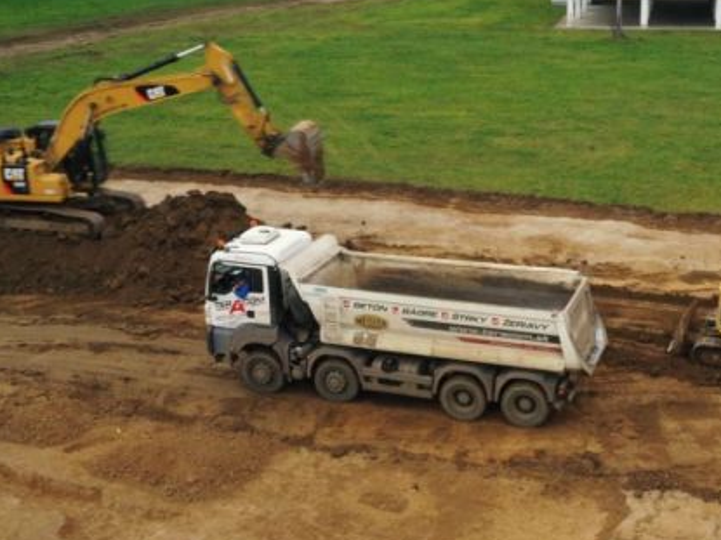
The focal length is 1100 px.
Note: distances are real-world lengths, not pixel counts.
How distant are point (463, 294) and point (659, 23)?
56080 mm

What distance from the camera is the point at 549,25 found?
68549 mm

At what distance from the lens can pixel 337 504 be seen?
50.9 ft

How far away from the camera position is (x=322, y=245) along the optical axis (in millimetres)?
19433

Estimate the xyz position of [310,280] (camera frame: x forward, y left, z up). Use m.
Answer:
(18.71, 0.85, -0.18)

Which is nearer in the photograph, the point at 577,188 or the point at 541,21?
the point at 577,188

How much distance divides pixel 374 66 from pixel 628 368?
34.6 meters

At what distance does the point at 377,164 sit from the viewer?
1320 inches

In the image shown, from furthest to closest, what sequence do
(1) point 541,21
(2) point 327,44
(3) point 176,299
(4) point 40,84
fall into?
(1) point 541,21 → (2) point 327,44 → (4) point 40,84 → (3) point 176,299

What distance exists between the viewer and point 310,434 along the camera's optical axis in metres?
17.5

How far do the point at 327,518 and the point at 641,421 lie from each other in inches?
218

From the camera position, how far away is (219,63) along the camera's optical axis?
23083 millimetres

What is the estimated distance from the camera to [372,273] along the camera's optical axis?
19769 mm

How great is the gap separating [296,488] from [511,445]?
342 centimetres

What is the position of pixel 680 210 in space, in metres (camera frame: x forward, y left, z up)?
(27.62, -8.18, 1.52)

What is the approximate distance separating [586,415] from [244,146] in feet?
68.7

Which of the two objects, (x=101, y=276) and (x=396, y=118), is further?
(x=396, y=118)

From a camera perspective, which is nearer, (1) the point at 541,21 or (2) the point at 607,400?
(2) the point at 607,400

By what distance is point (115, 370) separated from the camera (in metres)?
20.3

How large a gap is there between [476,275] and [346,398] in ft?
10.4

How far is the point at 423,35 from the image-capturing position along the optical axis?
63381mm

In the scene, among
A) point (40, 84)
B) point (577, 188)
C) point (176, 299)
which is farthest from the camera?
point (40, 84)

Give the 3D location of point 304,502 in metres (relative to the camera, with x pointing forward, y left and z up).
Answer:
(15.60, 0.79, -3.31)
